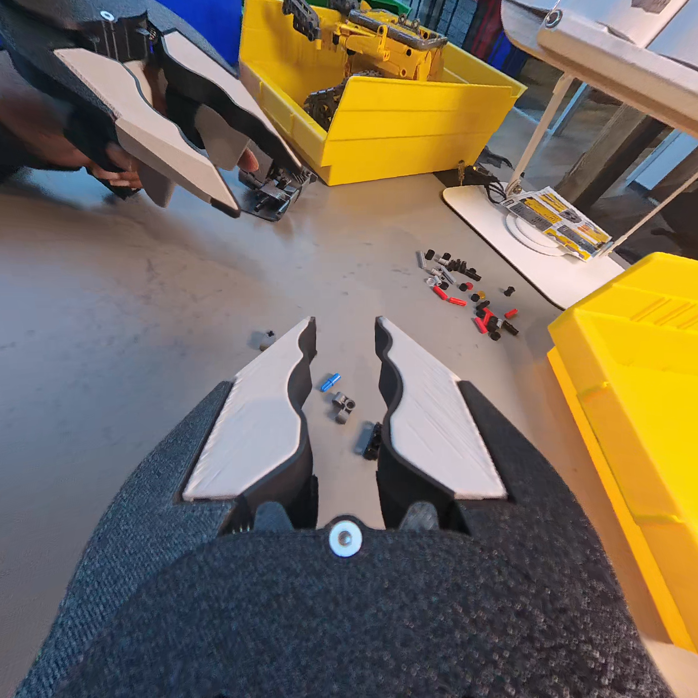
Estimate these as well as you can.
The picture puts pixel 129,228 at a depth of 0.24 m.
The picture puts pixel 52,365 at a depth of 0.17 m.
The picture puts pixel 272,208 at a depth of 0.29 m.
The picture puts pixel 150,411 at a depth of 0.17 m.
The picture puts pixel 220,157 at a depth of 0.22 m.
